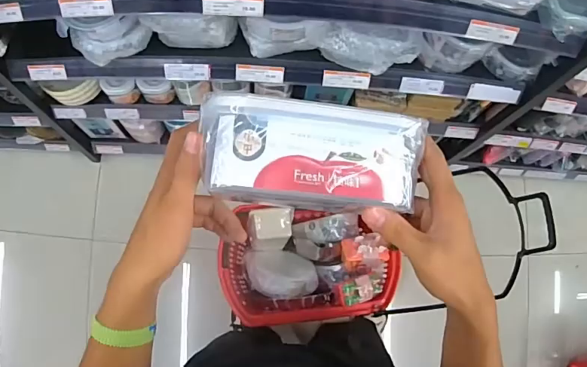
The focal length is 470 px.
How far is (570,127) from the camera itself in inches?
49.03

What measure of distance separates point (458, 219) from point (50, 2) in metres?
0.712

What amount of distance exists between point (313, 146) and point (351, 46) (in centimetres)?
53.7

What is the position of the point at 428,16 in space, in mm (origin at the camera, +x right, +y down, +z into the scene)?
(215, -263, 678)

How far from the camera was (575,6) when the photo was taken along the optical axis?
683 millimetres

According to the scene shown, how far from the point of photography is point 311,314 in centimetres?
123.8

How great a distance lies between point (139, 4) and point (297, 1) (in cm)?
26.8

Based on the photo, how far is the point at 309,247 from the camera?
128.6cm

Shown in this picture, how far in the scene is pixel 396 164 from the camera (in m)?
0.346

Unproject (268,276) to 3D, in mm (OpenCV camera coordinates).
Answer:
(-64, 240, 1179)

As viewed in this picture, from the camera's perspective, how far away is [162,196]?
1.194 ft

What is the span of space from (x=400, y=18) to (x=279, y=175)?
1.581ft

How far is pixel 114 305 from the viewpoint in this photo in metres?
0.357

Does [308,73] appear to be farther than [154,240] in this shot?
Yes

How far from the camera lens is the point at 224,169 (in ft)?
1.099

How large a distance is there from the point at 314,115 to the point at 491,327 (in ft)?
0.777

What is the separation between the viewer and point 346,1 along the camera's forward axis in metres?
0.672

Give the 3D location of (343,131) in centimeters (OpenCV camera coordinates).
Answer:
(3.7, -3.9, 34.4)

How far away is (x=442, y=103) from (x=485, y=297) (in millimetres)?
832
